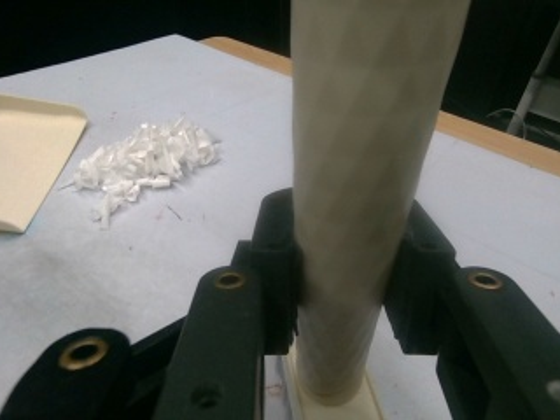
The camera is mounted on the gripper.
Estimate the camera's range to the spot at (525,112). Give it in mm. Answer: 1460 millimetres
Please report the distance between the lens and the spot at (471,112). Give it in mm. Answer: 1707 millimetres
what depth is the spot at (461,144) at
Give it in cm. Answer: 41.1 centimetres
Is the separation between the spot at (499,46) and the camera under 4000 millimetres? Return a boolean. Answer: True
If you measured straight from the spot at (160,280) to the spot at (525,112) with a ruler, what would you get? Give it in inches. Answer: 65.6 inches
